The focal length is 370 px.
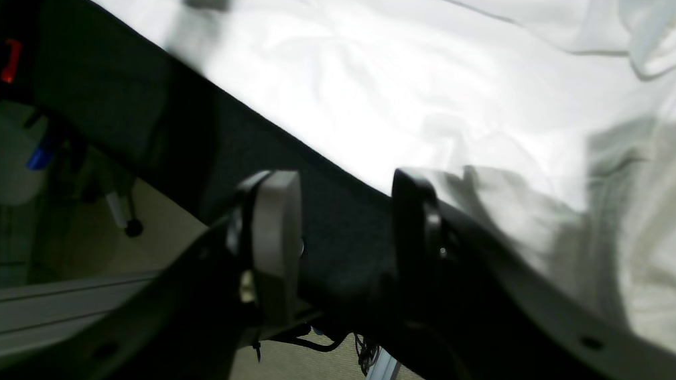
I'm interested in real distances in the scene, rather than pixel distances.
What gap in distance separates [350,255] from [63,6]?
1.443ft

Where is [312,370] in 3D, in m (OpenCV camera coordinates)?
(-0.076, 0.536, 1.070)

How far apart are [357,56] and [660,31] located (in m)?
0.134

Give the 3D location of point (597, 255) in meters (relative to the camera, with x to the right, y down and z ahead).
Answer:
(0.107, 0.027, 0.149)

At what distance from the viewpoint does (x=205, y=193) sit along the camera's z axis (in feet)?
0.947

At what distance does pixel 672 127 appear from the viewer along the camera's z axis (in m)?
0.141

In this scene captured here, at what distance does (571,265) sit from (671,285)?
0.035m

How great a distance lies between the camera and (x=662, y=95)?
143 millimetres

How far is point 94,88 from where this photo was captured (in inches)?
14.90

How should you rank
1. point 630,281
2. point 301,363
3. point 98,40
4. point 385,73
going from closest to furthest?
point 630,281 → point 385,73 → point 98,40 → point 301,363

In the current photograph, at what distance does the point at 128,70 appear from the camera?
34.9 cm

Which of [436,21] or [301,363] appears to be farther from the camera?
[301,363]

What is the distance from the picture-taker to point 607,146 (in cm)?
15.0

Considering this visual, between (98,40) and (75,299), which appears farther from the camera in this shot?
(98,40)

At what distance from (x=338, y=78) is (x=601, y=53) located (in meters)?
0.126

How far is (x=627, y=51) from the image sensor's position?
0.492 feet

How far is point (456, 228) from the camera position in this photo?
8.0 centimetres

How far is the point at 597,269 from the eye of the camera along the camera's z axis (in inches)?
5.86

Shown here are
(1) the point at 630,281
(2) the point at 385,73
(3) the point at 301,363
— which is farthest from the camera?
(3) the point at 301,363

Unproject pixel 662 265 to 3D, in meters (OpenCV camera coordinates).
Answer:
(0.127, 0.029, 0.141)

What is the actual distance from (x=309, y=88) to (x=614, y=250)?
173 millimetres

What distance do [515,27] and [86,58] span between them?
0.411 meters
